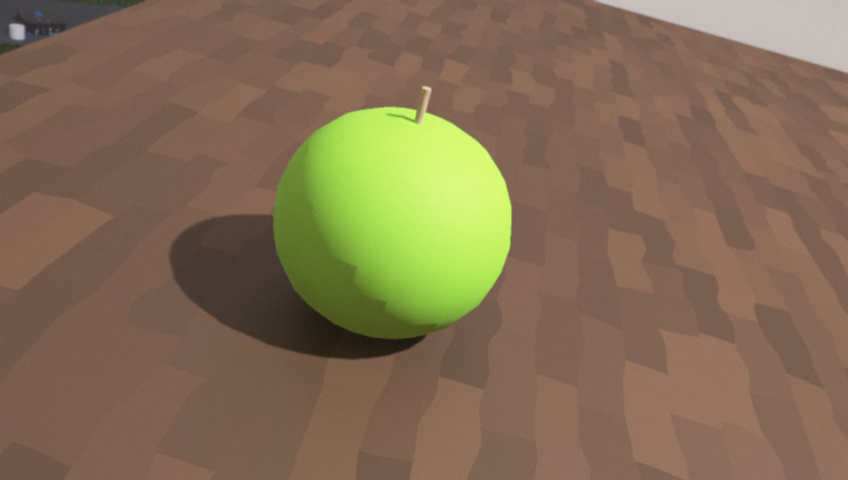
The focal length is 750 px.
[INFO] depth at the spot at <495, 221> (millimeters): 205
[INFO] estimated 3D distance, the spot at <119, 319> to the spot at <367, 198> (millimeters): 79
[INFO] the spot at <661, 214> or the spot at <421, 173> farther away: spot at <661, 214>
[INFO] more remote of the spot at <471, 336> and the spot at <119, 319>: spot at <471, 336>
[INFO] the spot at <367, 198> observed depth (millimeters): 191
